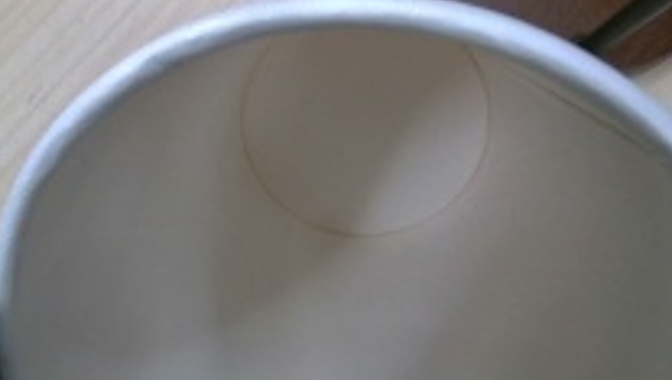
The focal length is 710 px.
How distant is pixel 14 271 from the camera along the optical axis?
0.240 ft

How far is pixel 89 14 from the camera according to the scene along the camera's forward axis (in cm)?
21.7

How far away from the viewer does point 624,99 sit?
66 mm

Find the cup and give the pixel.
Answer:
(365, 319)

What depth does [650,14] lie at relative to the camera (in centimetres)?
17.2
